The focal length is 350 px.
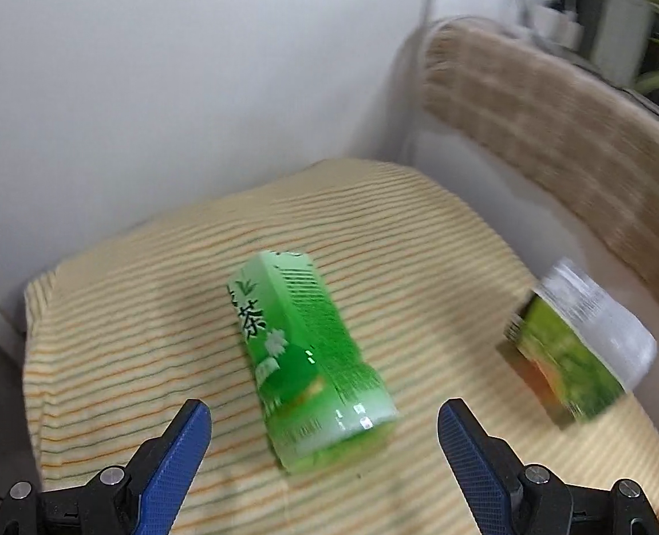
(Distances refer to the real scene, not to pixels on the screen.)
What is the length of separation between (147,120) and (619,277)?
0.502 meters

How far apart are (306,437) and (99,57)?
0.364m

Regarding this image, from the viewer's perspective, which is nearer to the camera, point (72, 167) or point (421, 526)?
point (421, 526)

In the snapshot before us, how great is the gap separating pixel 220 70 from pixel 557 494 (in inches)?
16.06

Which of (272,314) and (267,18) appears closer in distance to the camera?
(272,314)

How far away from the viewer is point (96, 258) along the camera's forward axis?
0.276 m

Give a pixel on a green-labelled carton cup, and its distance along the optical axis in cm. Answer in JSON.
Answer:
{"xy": [577, 352], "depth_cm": 17.9}

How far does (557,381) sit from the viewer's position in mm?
195

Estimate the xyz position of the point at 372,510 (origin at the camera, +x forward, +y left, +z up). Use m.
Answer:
(0.162, -0.025, -0.135)

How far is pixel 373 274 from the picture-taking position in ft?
0.949

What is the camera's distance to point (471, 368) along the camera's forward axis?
0.234 metres

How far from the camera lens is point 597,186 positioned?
259 mm

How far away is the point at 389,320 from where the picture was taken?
0.258m

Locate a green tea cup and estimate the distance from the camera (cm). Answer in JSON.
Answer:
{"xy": [308, 369], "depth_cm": 15.7}

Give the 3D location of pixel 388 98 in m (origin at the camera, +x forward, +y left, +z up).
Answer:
(0.442, -0.080, 0.235)

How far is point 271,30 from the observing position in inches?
12.33

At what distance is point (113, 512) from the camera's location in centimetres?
5.2

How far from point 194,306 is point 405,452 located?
18.0 centimetres

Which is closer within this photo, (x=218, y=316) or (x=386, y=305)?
(x=218, y=316)
